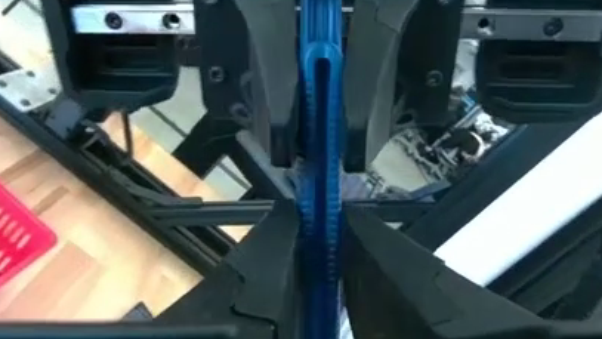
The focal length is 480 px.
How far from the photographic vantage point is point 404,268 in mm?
75

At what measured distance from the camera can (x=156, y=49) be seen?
6.65 inches

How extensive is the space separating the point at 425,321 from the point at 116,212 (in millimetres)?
540

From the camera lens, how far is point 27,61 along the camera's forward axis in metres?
0.61

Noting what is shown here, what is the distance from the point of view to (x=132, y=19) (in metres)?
0.16

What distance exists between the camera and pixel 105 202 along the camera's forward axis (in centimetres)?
55.0

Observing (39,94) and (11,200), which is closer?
(11,200)

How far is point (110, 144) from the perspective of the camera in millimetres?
569

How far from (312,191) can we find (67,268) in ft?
1.34

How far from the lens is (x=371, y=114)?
4.47 inches

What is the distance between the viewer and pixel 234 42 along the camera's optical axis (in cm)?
15.8

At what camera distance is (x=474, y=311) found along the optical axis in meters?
0.06

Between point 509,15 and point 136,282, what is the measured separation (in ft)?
1.46

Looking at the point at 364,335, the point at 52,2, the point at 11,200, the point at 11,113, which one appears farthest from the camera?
the point at 11,113

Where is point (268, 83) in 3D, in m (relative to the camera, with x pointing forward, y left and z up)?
(0.119, 0.008, 0.022)

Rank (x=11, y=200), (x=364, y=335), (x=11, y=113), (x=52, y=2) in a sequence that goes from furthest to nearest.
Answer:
(x=11, y=113) > (x=11, y=200) > (x=52, y=2) > (x=364, y=335)

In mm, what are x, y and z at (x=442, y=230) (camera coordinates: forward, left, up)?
(465, -133, -57)

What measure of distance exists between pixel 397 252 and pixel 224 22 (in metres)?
0.10

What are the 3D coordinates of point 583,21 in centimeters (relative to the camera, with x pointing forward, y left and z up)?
(14.9, -8.7, 4.6)

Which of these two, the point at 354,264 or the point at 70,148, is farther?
the point at 70,148

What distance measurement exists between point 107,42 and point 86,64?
12 millimetres

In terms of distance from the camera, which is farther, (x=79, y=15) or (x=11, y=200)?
(x=11, y=200)
